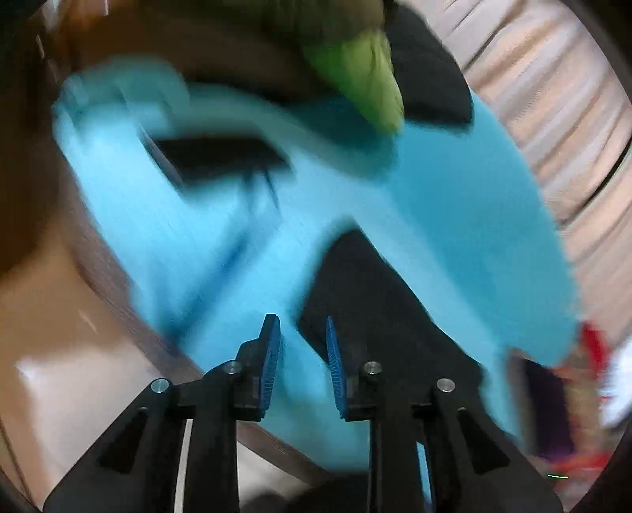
(1) Locate a turquoise blanket with one point. (Use can't see it if it's out of view.)
Solution: [454, 221]
